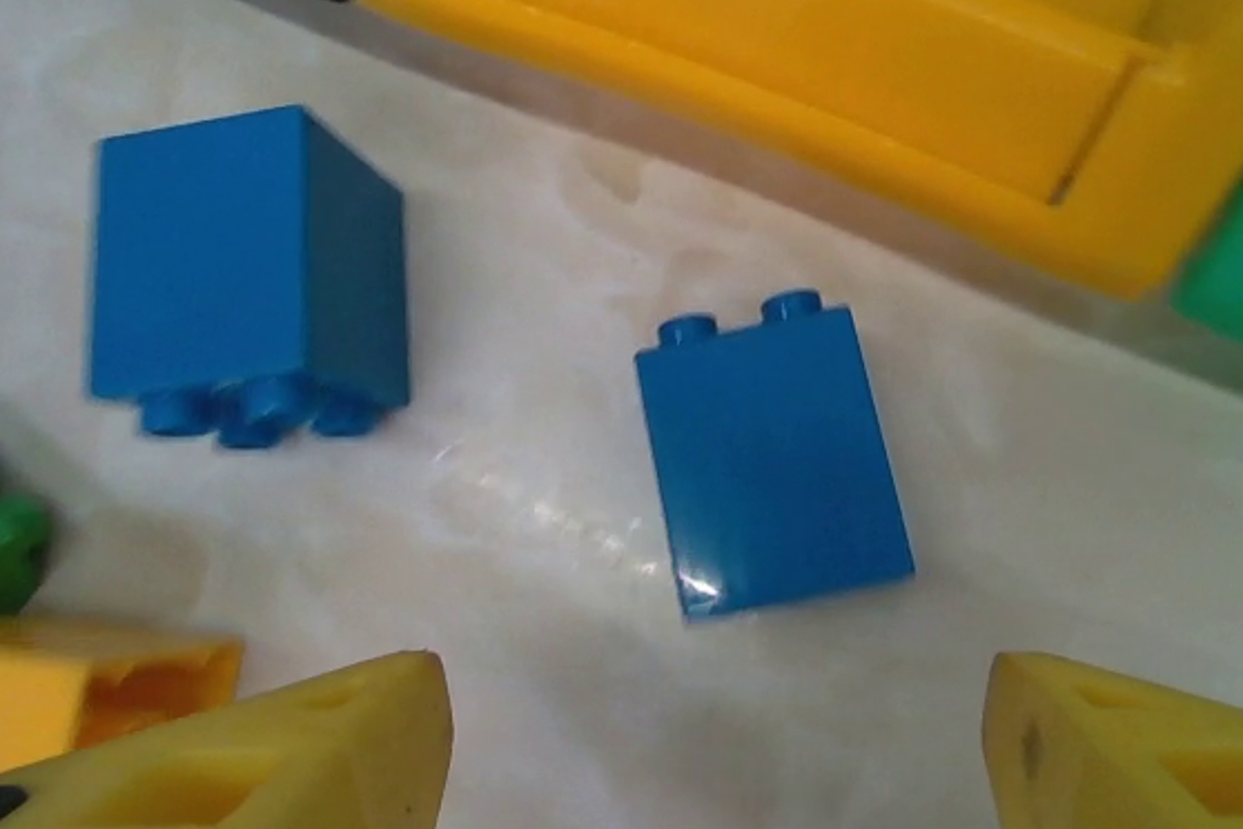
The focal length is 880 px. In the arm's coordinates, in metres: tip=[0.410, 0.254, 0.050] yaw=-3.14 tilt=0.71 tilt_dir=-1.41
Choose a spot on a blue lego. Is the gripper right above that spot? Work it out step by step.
Blue lego: at (250, 246)
Where the gripper would land: (752, 667)
Offset right in the image ≈ -0.064 m
Offset up in the image ≈ 0.056 m
Image right, in the arm's axes = (cos(yaw), sin(yaw)) = (cos(-3.14), sin(-3.14)) = (-1.000, -0.002)
Image up, in the arm's axes = (-sin(yaw), cos(yaw)) = (0.002, -1.000)
Move = offset right * image right + offset up * image up = -0.064 * (-1.000, -0.002) + 0.056 * (0.002, -1.000) = (0.064, -0.056) m
New position = tip + move = (0.410, 0.254) + (0.064, -0.056) = (0.474, 0.198) m
Length of the move = sqrt(0.064^2 + (-0.056)^2) = 0.085 m
Lined up (within 0.02 m)? 0.085 >= 0.02, so no
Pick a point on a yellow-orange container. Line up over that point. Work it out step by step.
Yellow-orange container: at (1041, 32)
Where the gripper would land: (752, 667)
Offset right in the image ≈ 0.037 m
Offset up in the image ≈ 0.070 m
Image right, in the arm's axes = (cos(yaw), sin(yaw)) = (cos(-3.14), sin(-3.14)) = (-1.000, -0.002)
Image up, in the arm's axes = (-sin(yaw), cos(yaw)) = (0.002, -1.000)
Move = offset right * image right + offset up * image up = 0.037 * (-1.000, -0.002) + 0.070 * (0.002, -1.000) = (-0.037, -0.070) m
New position = tip + move = (0.410, 0.254) + (-0.037, -0.070) = (0.373, 0.184) m
Length of the move = sqrt((-0.037)^2 + (-0.070)^2) = 0.079 m
Already lined up (within 0.02 m)? 0.079 >= 0.02, so no
